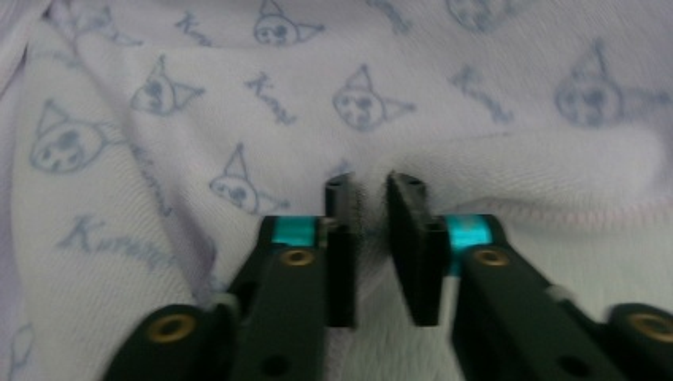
> What distance separates the cloth at pixel x=240, y=96 from the camera?
Roughly 0.121 m.
> Tell me the distance from the camera to point x=143, y=251.
Maybe 0.095 m.
> Is point x=486, y=254 nearer to the camera than point x=527, y=105, or the other way round?
Point x=486, y=254, I think.
> Point x=232, y=310 vs point x=123, y=242, which is nearer the lens?
That would be point x=232, y=310.
> What distance separates point x=380, y=281 from the camera?
Roughly 0.096 m.
> Range to point x=83, y=216?
Estimated at 0.096 m.
